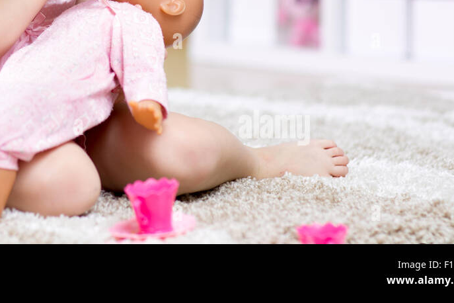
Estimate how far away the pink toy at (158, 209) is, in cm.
190.7
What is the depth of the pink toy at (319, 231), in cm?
187.9
